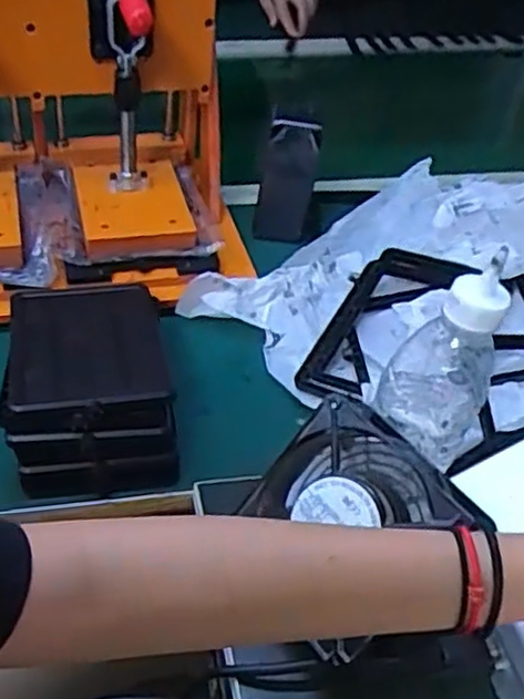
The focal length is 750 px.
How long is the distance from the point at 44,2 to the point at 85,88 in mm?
84

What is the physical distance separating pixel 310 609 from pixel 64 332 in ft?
1.10

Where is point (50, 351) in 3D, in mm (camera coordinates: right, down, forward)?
(-163, 2, 564)

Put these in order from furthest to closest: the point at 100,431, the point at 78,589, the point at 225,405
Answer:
the point at 225,405
the point at 100,431
the point at 78,589

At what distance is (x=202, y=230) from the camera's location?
2.445 feet

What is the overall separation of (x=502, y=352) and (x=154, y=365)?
29.6 cm

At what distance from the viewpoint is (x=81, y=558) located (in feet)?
1.04

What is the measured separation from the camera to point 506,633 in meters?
0.39

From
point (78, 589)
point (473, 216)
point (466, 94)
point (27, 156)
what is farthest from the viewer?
point (466, 94)

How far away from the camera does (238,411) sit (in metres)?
0.62

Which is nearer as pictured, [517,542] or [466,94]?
[517,542]

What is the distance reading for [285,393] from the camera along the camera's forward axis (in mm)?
635

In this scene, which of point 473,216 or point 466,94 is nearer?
point 473,216

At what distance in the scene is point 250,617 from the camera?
0.33m

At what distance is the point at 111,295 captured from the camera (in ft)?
2.11

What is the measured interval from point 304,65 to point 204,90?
615 mm

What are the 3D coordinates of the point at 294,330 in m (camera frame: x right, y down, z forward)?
(0.028, -0.016, 0.688)

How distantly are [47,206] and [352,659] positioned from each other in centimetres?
51.5

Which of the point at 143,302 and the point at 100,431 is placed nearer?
the point at 100,431

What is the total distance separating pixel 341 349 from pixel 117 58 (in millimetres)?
321

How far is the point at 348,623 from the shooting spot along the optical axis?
1.131 ft

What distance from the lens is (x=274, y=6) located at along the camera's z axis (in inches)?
51.87

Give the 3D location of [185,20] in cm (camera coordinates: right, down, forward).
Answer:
(-7.1, -29.8, 69.9)
